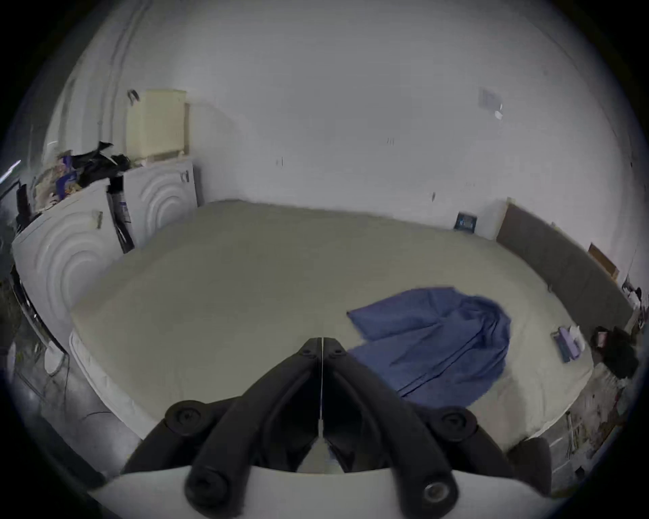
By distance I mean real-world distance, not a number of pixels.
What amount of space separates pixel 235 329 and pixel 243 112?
49.07 inches

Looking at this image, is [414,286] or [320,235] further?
[320,235]

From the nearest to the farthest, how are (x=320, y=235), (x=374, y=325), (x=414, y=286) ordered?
(x=374, y=325), (x=414, y=286), (x=320, y=235)

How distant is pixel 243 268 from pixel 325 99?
1012mm

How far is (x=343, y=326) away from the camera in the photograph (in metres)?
0.404

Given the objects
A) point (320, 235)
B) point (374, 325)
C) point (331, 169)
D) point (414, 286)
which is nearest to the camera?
point (374, 325)

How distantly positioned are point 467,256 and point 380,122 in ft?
2.800

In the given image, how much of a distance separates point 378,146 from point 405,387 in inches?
43.97

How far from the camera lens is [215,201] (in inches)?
45.37

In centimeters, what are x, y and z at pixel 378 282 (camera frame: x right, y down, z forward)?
(15.8, 6.6, 54.8)

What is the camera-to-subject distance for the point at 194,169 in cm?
111.7

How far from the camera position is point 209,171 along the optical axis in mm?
1116

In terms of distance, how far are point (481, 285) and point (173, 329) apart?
0.965m

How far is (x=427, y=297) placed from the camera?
471mm

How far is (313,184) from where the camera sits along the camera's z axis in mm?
1107

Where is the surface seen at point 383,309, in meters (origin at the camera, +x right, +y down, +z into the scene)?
(0.139, 0.117, 0.433)

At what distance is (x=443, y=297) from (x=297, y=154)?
41.28 inches

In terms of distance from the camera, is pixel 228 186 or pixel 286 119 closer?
pixel 286 119

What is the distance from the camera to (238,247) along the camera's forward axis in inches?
25.43

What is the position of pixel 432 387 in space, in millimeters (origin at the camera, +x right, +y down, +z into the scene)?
(198, 235, 267)

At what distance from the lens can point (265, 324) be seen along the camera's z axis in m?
0.388

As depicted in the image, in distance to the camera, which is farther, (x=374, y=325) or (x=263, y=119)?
(x=263, y=119)

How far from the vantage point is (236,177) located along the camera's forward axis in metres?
1.128
